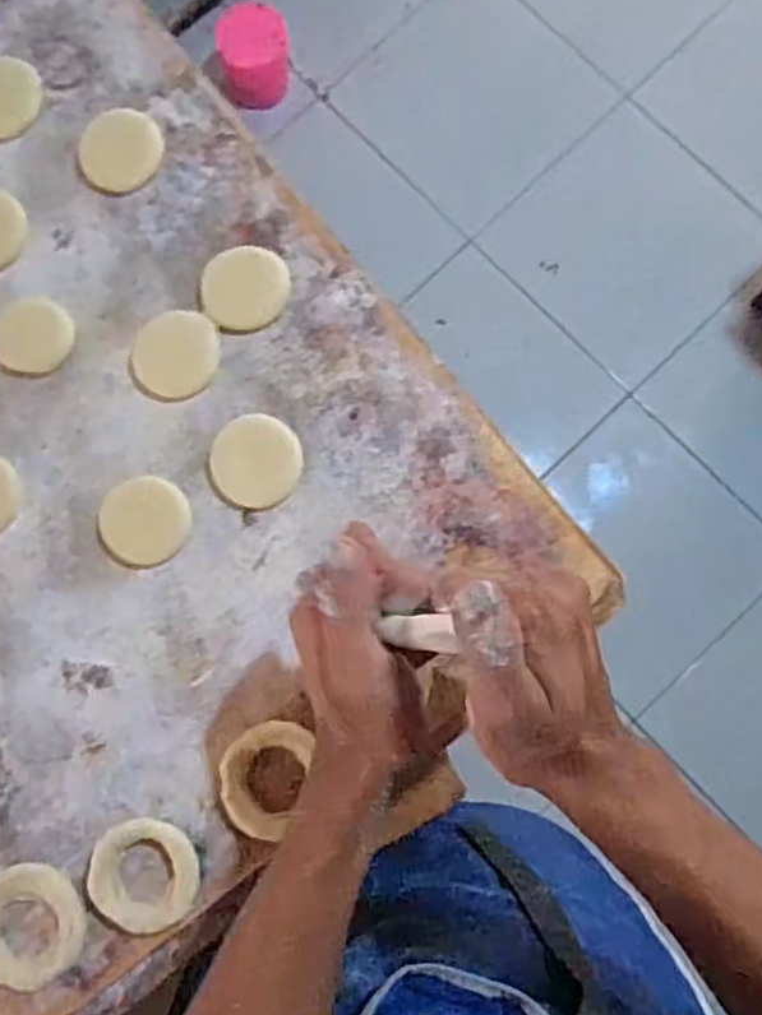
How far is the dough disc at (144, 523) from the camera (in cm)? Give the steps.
Edges: (96, 523), (191, 523)
True span ≈ 5.5 cm
Span in pixels = 191 - 96 = 95 px
Focal length ≈ 810 px
Distance = focal length × true span / span in pixels = 810 × 5.5 / 95 = 46.9 cm
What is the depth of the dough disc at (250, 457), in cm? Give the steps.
Edges: (256, 413), (256, 512)
True span ≈ 5.7 cm
Span in pixels = 512 - 413 = 99 px
Distance = focal length × true span / span in pixels = 810 × 5.7 / 99 = 46.6 cm
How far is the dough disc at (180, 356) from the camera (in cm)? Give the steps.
Edges: (176, 309), (176, 402)
True span ≈ 5.4 cm
Span in pixels = 402 - 309 = 93 px
Distance = focal length × true span / span in pixels = 810 × 5.4 / 93 = 47.0 cm
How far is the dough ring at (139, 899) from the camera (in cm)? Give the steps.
Edges: (143, 817), (143, 937)
True span ≈ 6.5 cm
Span in pixels = 937 - 817 = 120 px
Distance = focal length × true span / span in pixels = 810 × 6.5 / 120 = 43.9 cm
